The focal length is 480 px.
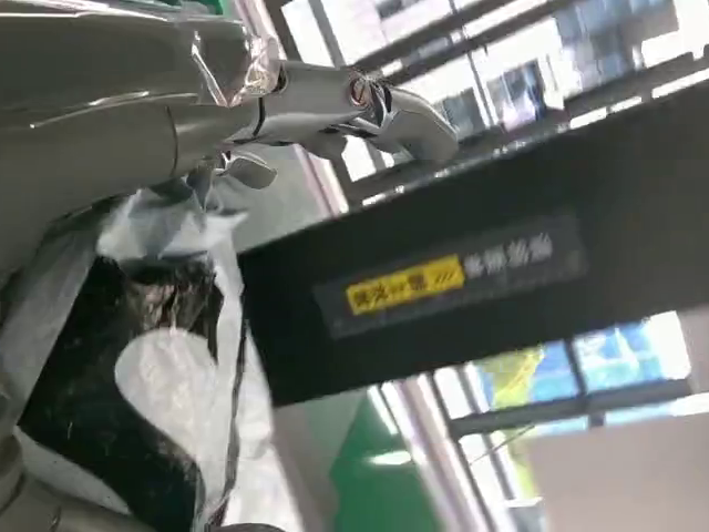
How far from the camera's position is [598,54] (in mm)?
2252

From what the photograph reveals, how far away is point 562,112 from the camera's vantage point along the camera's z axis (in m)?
2.34

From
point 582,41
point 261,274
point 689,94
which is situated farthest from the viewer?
point 582,41

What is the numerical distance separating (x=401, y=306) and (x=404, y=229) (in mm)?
63

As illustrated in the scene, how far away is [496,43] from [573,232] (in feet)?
7.63

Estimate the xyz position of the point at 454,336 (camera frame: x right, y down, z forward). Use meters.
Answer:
(0.080, 0.057, 0.385)

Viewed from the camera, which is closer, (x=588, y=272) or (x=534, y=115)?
(x=588, y=272)

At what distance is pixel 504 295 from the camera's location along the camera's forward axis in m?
0.37

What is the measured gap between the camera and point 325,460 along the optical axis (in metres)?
0.56

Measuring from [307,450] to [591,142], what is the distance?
409 millimetres

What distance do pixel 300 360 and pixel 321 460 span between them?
185 millimetres

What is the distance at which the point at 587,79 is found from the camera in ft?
7.50

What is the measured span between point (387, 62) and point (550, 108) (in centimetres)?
83.7

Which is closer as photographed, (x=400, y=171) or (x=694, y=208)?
(x=694, y=208)

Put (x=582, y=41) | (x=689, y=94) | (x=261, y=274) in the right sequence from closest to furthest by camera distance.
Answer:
(x=689, y=94)
(x=261, y=274)
(x=582, y=41)

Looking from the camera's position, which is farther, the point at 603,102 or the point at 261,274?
the point at 603,102

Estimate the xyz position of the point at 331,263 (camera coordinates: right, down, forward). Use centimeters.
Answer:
(-2.0, -0.2, 39.7)

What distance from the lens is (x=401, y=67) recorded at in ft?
7.95

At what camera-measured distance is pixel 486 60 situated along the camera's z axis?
7.757 ft

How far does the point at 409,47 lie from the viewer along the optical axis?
7.745ft

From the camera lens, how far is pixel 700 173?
312mm

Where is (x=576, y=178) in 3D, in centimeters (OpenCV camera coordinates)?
(15.3, -6.0, 33.2)

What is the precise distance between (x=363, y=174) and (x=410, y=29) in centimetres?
74.9
